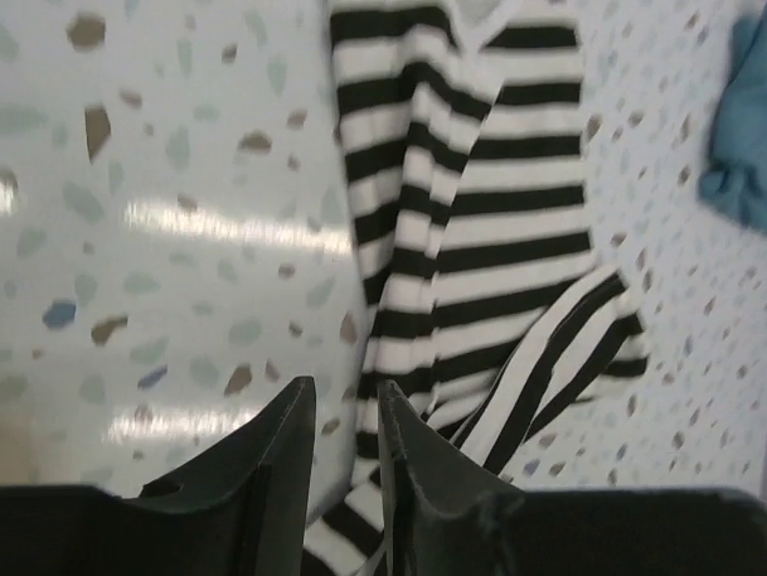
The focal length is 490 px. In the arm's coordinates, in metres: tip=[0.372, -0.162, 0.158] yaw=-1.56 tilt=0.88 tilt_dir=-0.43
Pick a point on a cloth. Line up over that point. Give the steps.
Cloth: at (503, 320)
Spot straight below the gripper: (233, 333)
Gap right in the picture: about 0.204 m
Gap up in the picture: about -0.001 m
Picture right, in the arm's axes = (cos(yaw), sin(yaw)) = (cos(-1.56), sin(-1.56)) = (0.011, -1.000)
Picture up, in the arm's axes = (-sin(yaw), cos(yaw)) = (1.000, 0.011)
Move = gap right * picture right + gap up * picture up = 0.204 * (0.011, -1.000) + (-0.001) * (1.000, 0.011) = (0.001, -0.204) m
New position = tip + move = (0.372, -0.162) + (0.001, -0.204) = (0.373, -0.366) m
Distance to move = sqrt(0.001^2 + (-0.204)^2) = 0.204 m
Lined up to begin with (within 0.02 m)? 0.204 >= 0.02, so no
